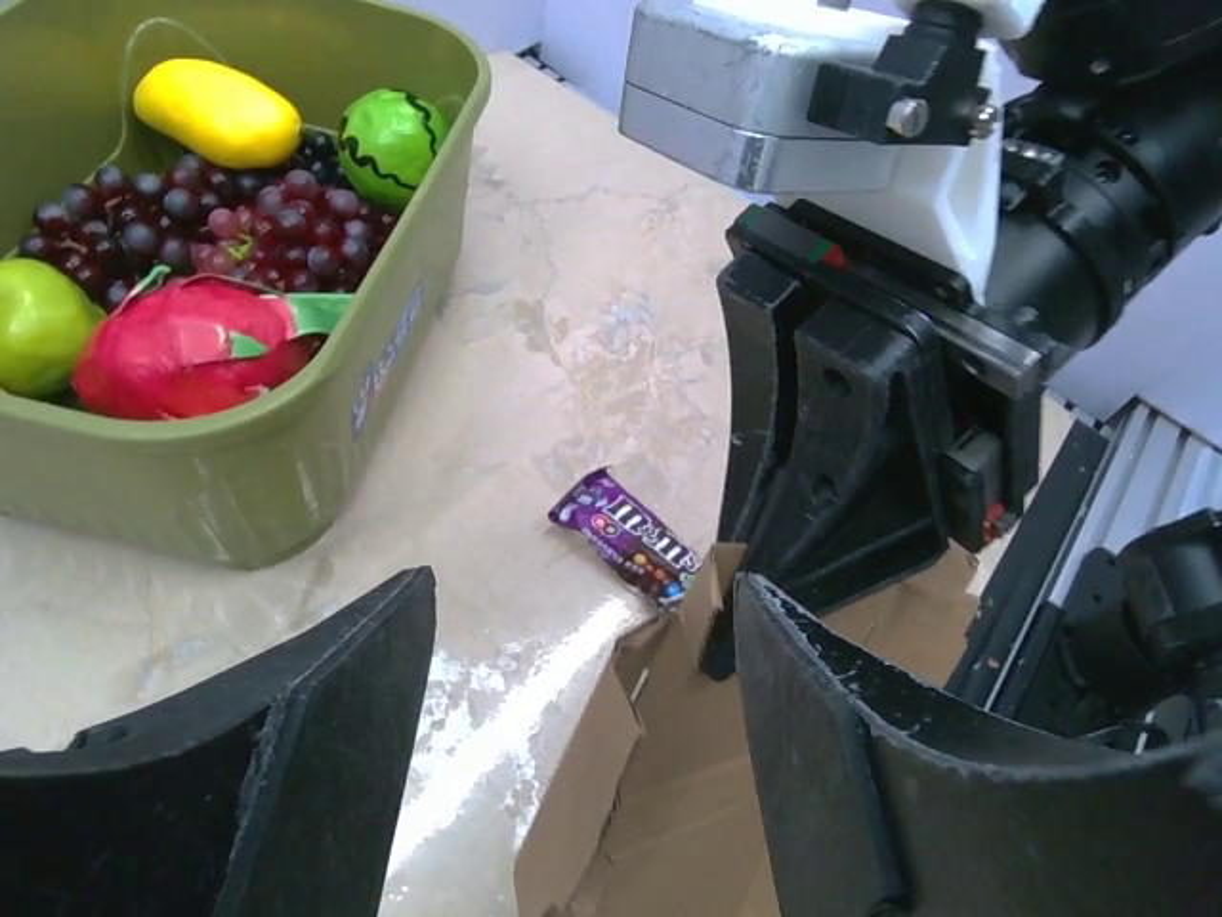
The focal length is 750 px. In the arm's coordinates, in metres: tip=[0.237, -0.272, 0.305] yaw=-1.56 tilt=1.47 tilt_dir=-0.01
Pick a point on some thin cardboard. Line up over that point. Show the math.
Thin cardboard: at (625, 772)
Spot straight below the gripper: (515, 840)
Error right in the picture ~ 0.021 m
Error up in the picture ~ -0.018 m, ignoring height (the point only appears above the landing spot because of the viewpoint)
Picture right, in the arm's axes = (cos(yaw), sin(yaw)) = (cos(-1.56), sin(-1.56)) = (0.011, -1.000)
Picture up, in the arm's axes = (-sin(yaw), cos(yaw)) = (1.000, 0.011)
Move = error right * picture right + error up * picture up = 0.021 * (0.011, -1.000) + (-0.018) * (1.000, 0.011) = (-0.018, -0.021) m
Target = tip + move = (0.237, -0.272) + (-0.018, -0.021) = (0.219, -0.293) m
Length of the move = sqrt((-0.018)**2 + (-0.021)**2) = 0.028 m
Already lined up (within 0.02 m)? 0.028 >= 0.02, so no
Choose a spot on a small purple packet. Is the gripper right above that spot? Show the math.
Small purple packet: at (625, 533)
Spot straight below the gripper: (515, 840)
Error right in the picture ~ 0.055 m
Error up in the picture ~ 0.174 m
Picture right, in the arm's axes = (cos(yaw), sin(yaw)) = (cos(-1.56), sin(-1.56)) = (0.011, -1.000)
Picture up, in the arm's axes = (-sin(yaw), cos(yaw)) = (1.000, 0.011)
Move = error right * picture right + error up * picture up = 0.055 * (0.011, -1.000) + 0.174 * (1.000, 0.011) = (0.175, -0.053) m
Target = tip + move = (0.237, -0.272) + (0.175, -0.053) = (0.412, -0.325) m
Length of the move = sqrt(0.175**2 + (-0.053)**2) = 0.183 m
Lined up (within 0.02 m)? 0.183 >= 0.02, so no
